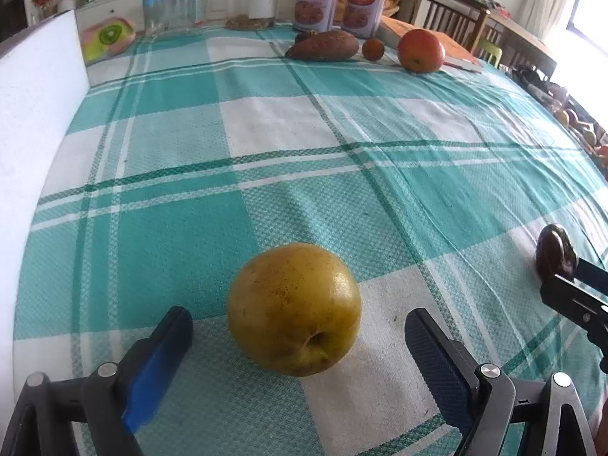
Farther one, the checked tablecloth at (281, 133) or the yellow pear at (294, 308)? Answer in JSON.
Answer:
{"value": "checked tablecloth"}
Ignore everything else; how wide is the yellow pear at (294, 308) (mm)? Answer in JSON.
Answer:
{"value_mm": 46}
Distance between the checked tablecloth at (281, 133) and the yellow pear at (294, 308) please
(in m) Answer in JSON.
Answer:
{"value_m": 0.149}
